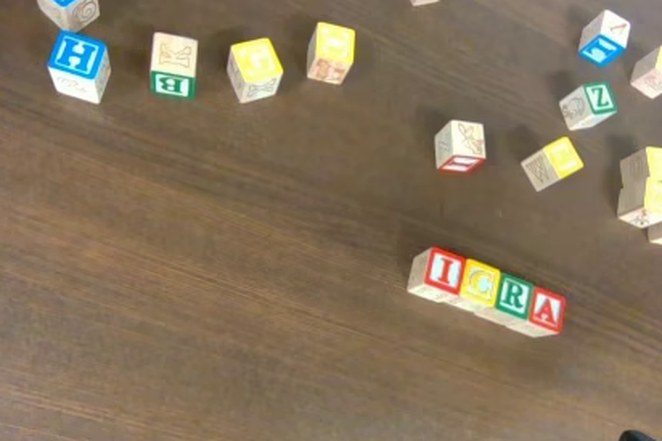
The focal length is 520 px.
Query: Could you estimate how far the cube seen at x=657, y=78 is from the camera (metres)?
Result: 0.506
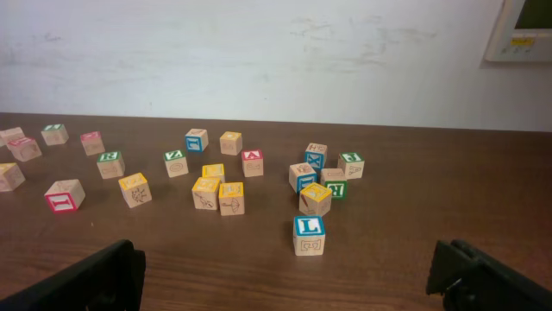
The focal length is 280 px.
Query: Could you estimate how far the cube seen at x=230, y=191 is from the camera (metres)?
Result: 0.359
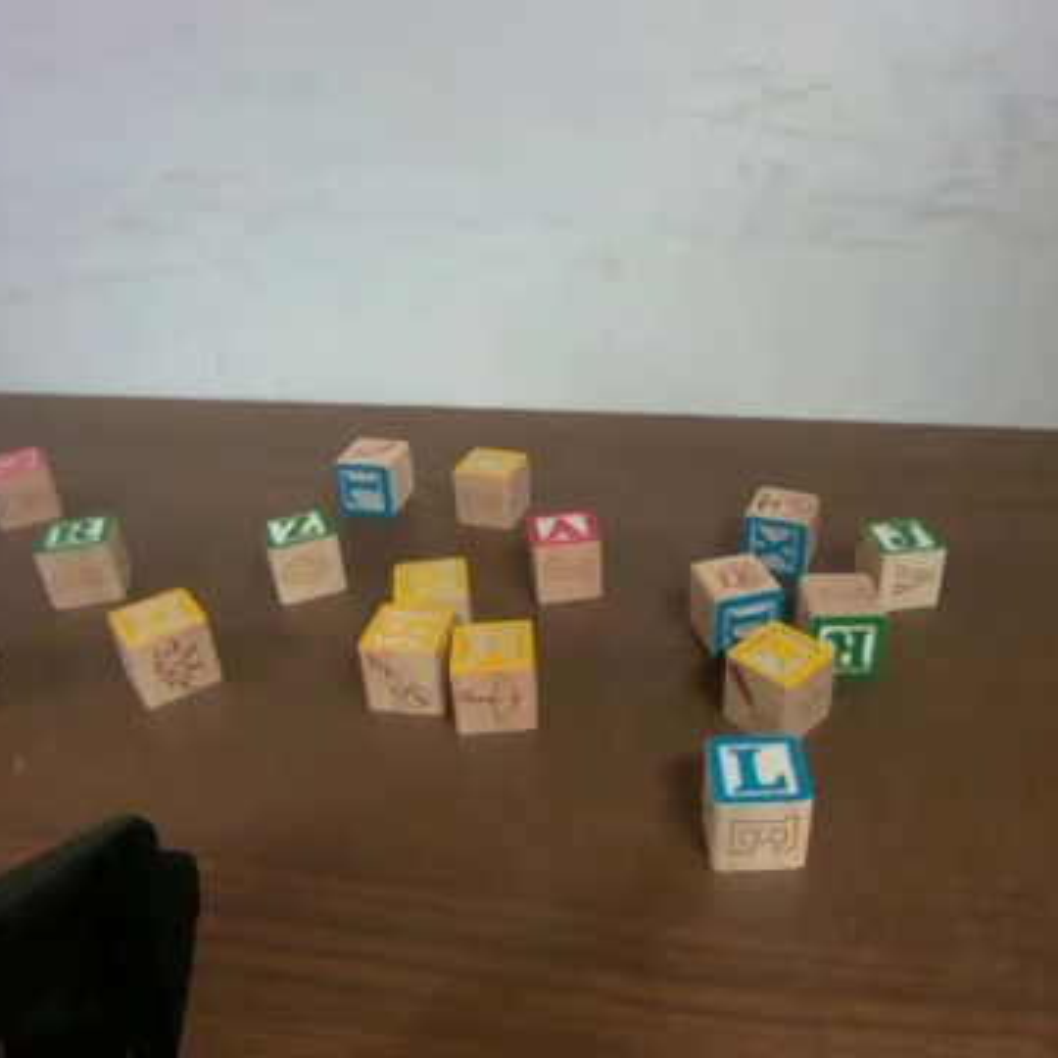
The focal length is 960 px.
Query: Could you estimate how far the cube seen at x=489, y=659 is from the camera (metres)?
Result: 0.355
